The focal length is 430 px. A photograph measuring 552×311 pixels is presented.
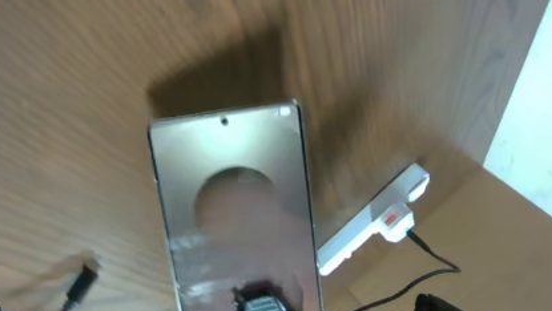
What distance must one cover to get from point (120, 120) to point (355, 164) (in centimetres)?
32.9

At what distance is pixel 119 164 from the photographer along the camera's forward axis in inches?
9.39

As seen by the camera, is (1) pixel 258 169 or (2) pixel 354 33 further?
(2) pixel 354 33

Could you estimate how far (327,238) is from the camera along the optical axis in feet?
2.076

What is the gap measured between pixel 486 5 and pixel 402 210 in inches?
11.03

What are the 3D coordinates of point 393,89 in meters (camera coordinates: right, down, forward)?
(0.108, -0.062, 0.425)

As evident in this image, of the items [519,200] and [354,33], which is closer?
[354,33]

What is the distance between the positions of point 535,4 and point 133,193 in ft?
1.655

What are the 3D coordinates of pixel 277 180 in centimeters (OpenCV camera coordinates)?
(0.0, 1.2, 21.8)

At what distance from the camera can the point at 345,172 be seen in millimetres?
493

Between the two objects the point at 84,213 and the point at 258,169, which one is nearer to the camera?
the point at 258,169

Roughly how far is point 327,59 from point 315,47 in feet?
0.068

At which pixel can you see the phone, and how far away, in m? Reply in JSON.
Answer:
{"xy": [237, 231], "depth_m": 0.219}

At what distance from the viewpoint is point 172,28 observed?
202mm

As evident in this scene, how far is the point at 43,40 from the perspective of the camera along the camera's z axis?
0.161 metres

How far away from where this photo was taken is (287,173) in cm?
21.8

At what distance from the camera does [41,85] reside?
0.174 metres

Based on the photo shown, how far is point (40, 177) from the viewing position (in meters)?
0.205
